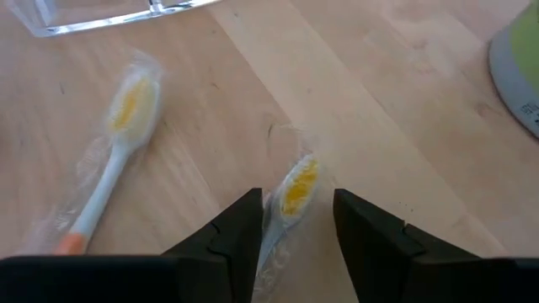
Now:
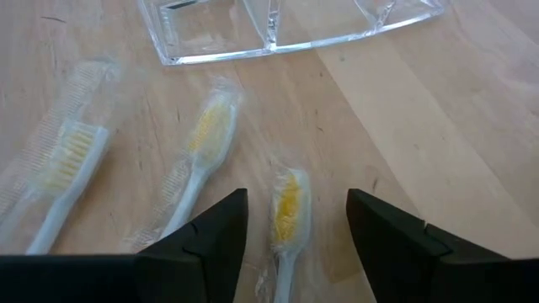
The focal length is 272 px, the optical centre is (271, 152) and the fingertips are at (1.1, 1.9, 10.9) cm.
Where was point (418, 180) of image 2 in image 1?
[312, 121]
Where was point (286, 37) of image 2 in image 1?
out of view
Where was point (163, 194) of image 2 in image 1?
[78, 173]
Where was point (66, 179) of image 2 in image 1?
out of view
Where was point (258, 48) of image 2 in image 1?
[143, 10]
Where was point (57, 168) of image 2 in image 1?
out of view
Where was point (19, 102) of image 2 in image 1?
out of view
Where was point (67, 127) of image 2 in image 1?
out of view
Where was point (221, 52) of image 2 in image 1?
[104, 18]
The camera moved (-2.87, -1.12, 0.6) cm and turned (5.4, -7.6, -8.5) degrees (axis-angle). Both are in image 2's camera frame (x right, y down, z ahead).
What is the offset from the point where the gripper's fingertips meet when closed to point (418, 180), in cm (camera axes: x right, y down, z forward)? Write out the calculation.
Same point in image 1: (312, 121)
Lens distortion: small
With the camera's turn undone = (312, 121) rotated by (-5.4, 7.6, 8.5) degrees = (352, 155)
Parallax in x = 352 − 418 = -66 px
Pixels from centre = 352 − 271 = 81 px
Depth = (focal length × move right − pixels from centre × move ahead) ÷ parallax = (272 × (-2.87) − 81 × 0.6) ÷ (-66) = (-780.64 − 48.6) ÷ (-66) = -829.24 ÷ (-66) = 12.6 cm
Right of the camera = (x − centre x) × depth ÷ focal length = (418 − 271) × 12.6 ÷ 272 = 6.8 cm
Down from the camera = (y − centre y) × depth ÷ focal length = (180 − 152) × 12.6 ÷ 272 = 1.3 cm
Offset = (right, down, depth) − fingertips = (6.8, 1.3, 12.6) − (1.1, 1.9, 10.9) = (5.7, -0.6, 1.7) cm
Between the fingers? no
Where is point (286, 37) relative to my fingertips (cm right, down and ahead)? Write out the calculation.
Same point in image 1: out of view, so can't triangulate
Depth ≈ 15.5 cm
Right of the camera = (x − centre x) × depth ÷ focal length = (286 − 271) × 15.5 ÷ 272 = 0.9 cm
Down from the camera = (y − centre y) × depth ÷ focal length = (37 − 152) × 15.5 ÷ 272 = -6.6 cm
Offset = (right, down, depth) − fingertips = (0.9, -6.6, 15.5) − (1.1, 1.9, 10.9) = (-0.2, -8.5, 4.6) cm
Between the fingers? no
